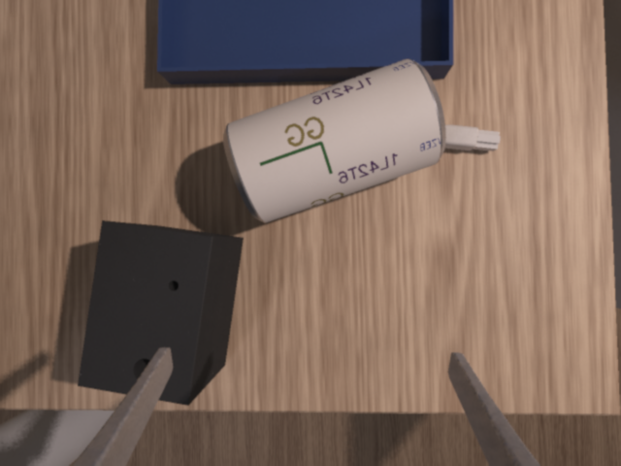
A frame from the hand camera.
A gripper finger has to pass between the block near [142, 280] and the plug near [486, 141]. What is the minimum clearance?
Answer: 15.1 cm
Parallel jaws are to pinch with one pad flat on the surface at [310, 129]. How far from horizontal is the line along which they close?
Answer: 84°
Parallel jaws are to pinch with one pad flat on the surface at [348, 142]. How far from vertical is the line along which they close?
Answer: 17°
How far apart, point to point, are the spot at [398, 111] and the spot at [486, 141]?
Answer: 8.6 cm
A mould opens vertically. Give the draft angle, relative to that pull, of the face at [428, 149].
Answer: 38°
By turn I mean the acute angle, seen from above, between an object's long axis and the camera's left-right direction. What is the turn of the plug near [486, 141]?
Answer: 7°
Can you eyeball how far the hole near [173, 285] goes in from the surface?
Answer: 1.0 cm
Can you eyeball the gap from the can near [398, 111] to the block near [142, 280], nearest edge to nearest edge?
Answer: 2.0 cm
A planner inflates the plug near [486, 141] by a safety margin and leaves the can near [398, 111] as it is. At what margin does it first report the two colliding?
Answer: 0.8 cm
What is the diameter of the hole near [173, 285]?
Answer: 0.6 cm
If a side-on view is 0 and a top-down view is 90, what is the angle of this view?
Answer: 86°
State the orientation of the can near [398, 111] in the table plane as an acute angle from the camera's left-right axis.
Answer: 19°
